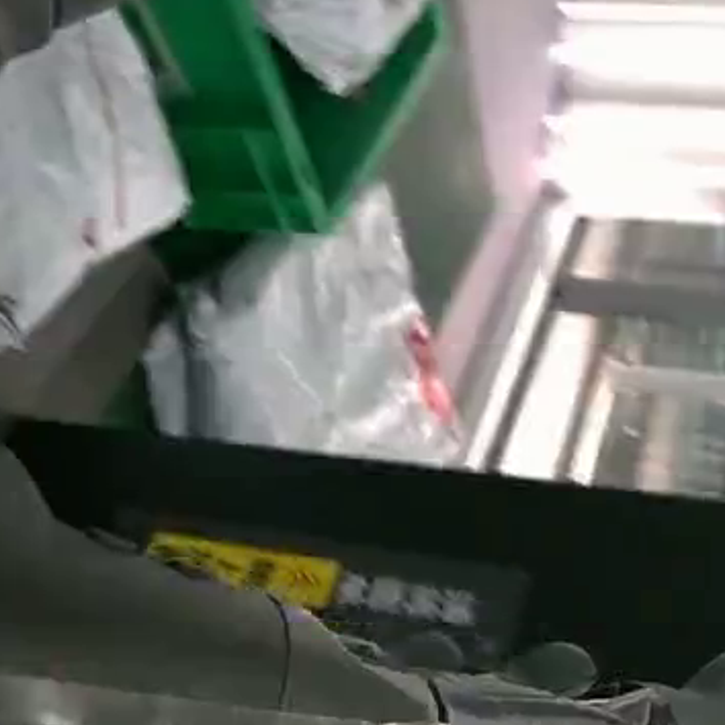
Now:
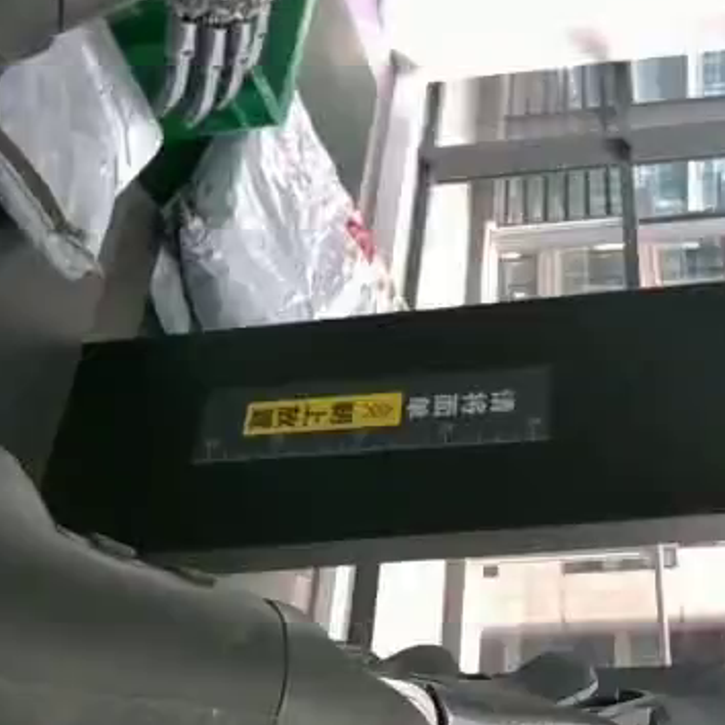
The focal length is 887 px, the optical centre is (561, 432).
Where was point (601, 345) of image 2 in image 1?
[605, 560]
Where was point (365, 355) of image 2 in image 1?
[317, 506]
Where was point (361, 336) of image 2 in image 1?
[324, 481]
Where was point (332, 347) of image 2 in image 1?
[283, 486]
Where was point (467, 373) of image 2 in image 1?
[427, 559]
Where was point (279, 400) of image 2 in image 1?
[189, 536]
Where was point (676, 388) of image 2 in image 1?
[690, 644]
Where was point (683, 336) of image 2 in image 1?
[715, 573]
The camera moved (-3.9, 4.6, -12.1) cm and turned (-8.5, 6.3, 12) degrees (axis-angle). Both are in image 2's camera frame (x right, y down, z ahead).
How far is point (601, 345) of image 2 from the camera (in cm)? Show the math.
Same point in image 1: (605, 560)
Lens distortion: small
Corrected for the turn = (605, 560) rotated by (8.5, -6.3, -12) degrees = (520, 427)
Disparity in y = 427 - 345 = 82 px
Pixels from centre = 427 - 432 = -5 px
Depth = (focal length * move down - pixels from centre * move ahead) / disparity = (887 * 4.6 - (-5) * (-12.1)) / 82 = (4080.2 - 60.5) / 82 = 4019.7 / 82 = 49.0 cm
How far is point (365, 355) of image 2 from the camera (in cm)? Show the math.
Same point in image 1: (317, 506)
Lens distortion: small
Corrected for the turn = (317, 506) rotated by (8.5, -6.3, -12) degrees = (218, 436)
Disparity in x = 218 - 365 = -147 px
Pixels from centre = 218 - 561 = -343 px
Depth = (focal length * move right - pixels from centre * move ahead) / disparity = (887 * (-3.9) - (-343) * (-12.1)) / (-147) = (-3459.3 - 4150.3) / (-147) = -7609.6 / (-147) = 51.8 cm
